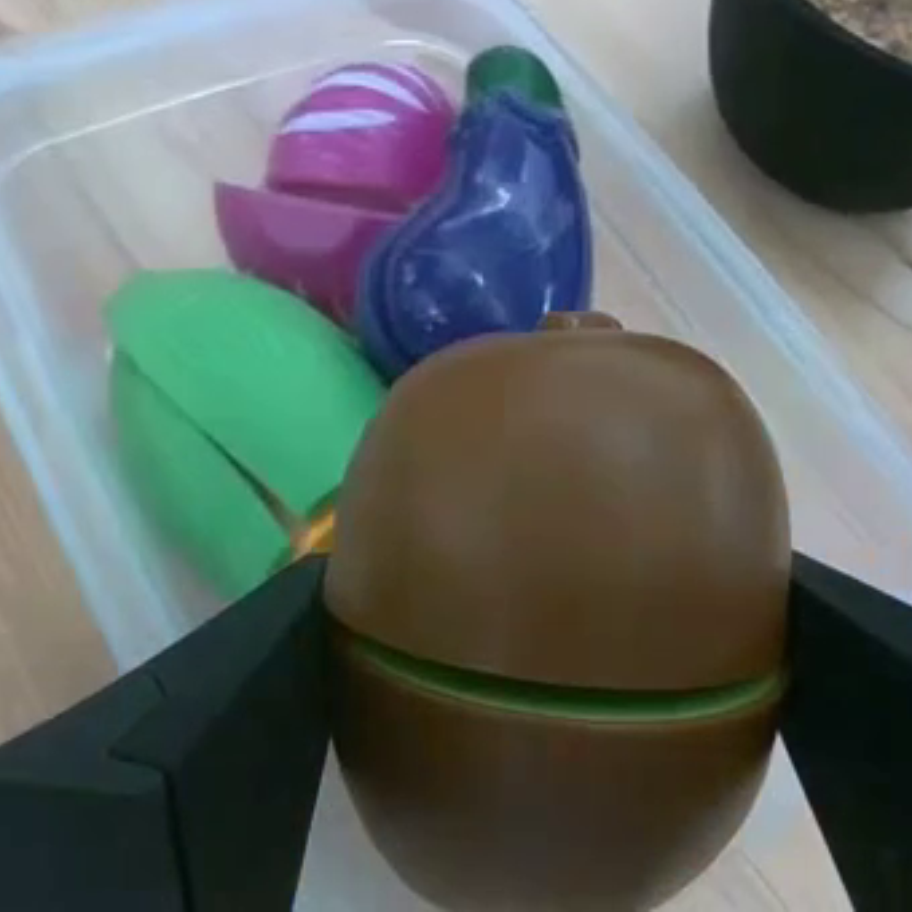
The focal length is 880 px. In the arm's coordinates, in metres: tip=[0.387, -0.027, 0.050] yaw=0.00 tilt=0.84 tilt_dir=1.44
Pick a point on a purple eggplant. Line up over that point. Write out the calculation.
Purple eggplant: at (476, 215)
Where the gripper would land: (548, 584)
Error right in the picture ≈ -0.009 m
Error up in the picture ≈ 0.062 m
Picture right, in the arm's axes = (cos(yaw), sin(yaw)) = (cos(0.00), sin(0.00)) = (1.000, 0.000)
Picture up, in the arm's axes = (-sin(yaw), cos(yaw)) = (0.000, 1.000)
Move = error right * picture right + error up * picture up = -0.009 * (1.000, 0.000) + 0.062 * (0.000, 1.000) = (-0.009, 0.062) m
New position = tip + move = (0.387, -0.027) + (-0.009, 0.062) = (0.378, 0.035) m
Distance to move = sqrt((-0.009)^2 + 0.062^2) = 0.063 m
Lined up before the move (within 0.02 m)? 0.063 >= 0.02, so no
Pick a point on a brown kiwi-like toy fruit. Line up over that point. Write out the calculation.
Brown kiwi-like toy fruit: at (559, 604)
Where the gripper would land: (548, 584)
Error right in the picture ≈ -0.007 m
Error up in the picture ≈ -0.011 m
Picture right, in the arm's axes = (cos(yaw), sin(yaw)) = (cos(0.00), sin(0.00)) = (1.000, 0.000)
Picture up, in the arm's axes = (-sin(yaw), cos(yaw)) = (0.000, 1.000)
Move = error right * picture right + error up * picture up = -0.007 * (1.000, 0.000) + (-0.011) * (0.000, 1.000) = (-0.007, -0.011) m
New position = tip + move = (0.387, -0.027) + (-0.007, -0.011) = (0.380, -0.038) m
Distance to move = sqrt((-0.007)^2 + (-0.011)^2) = 0.013 m
Lined up before the move (within 0.02 m)? 0.013 < 0.02, so yes
